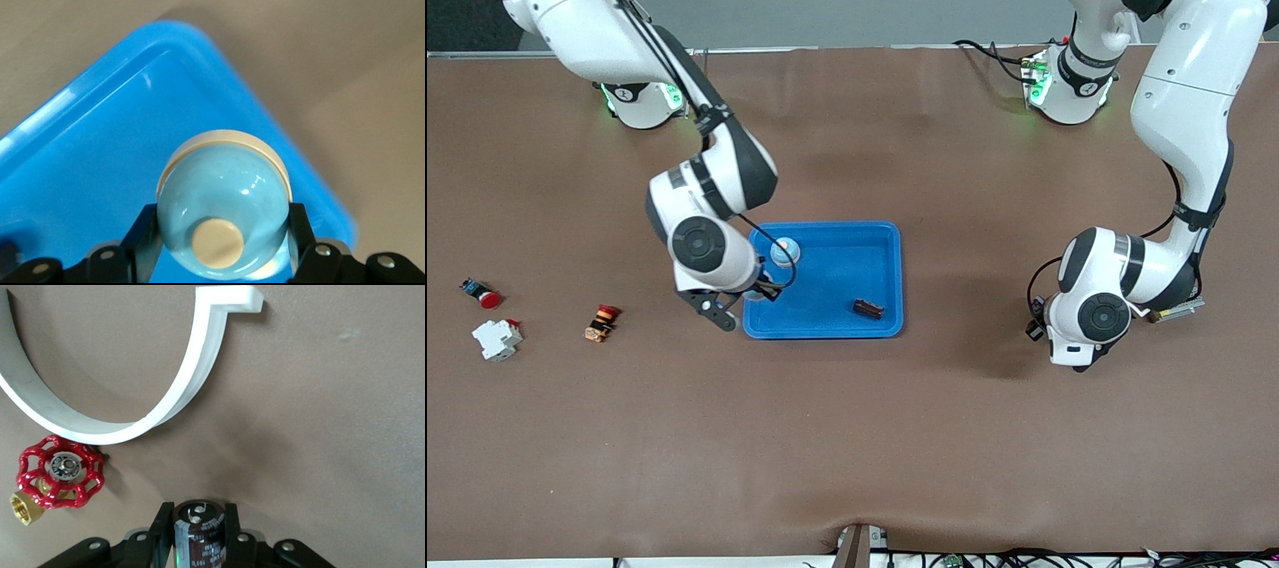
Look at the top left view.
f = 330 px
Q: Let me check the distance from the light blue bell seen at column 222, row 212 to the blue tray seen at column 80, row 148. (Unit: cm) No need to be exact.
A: about 18 cm
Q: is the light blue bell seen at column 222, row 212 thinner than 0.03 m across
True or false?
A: false
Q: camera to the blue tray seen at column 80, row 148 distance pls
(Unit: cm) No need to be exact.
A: about 26 cm
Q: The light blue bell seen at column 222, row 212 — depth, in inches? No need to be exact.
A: about 5 in
